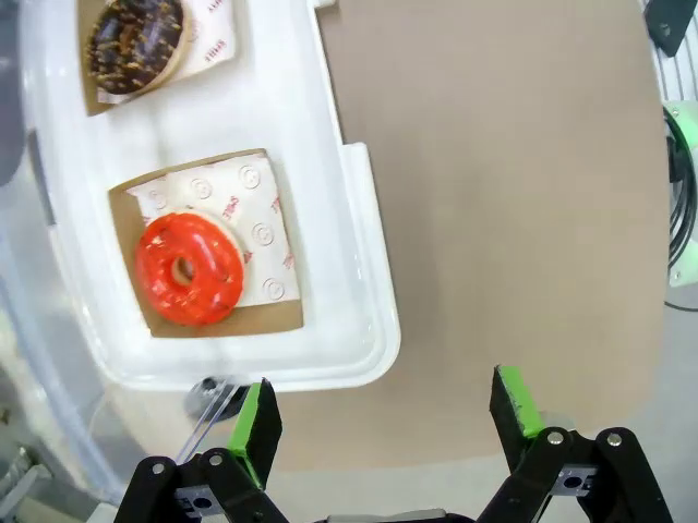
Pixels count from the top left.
1. Find the depth of the red donut at (x=188, y=270). (Unit: mm) Digits only.
289
2. How far off is the point at (x=181, y=487) from whoever took this picture? (Unit: mm) Digits only.
92
3. How far does the camera sit from the point at (x=470, y=185)? (Unit: mm) Digits only.
272
4. Determine the distance from the red donut at (x=188, y=270) to the point at (x=247, y=257). (Unit: mm) Digits only.
48
5. camera to the point at (x=299, y=83) longer than camera to the point at (x=247, y=257)?
No.
